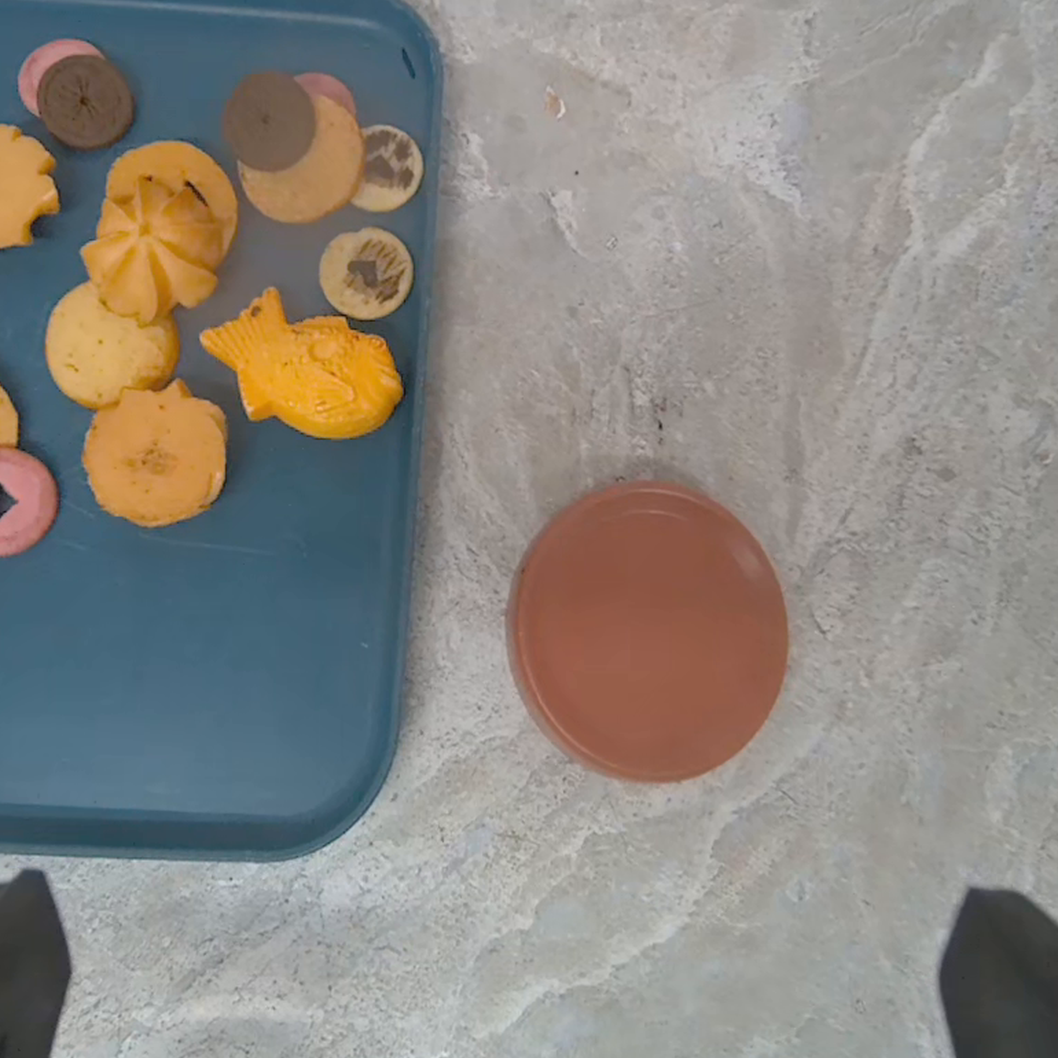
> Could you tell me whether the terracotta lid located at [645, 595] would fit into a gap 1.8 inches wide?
No.
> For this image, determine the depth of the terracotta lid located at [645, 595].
It's about 277 millimetres away.
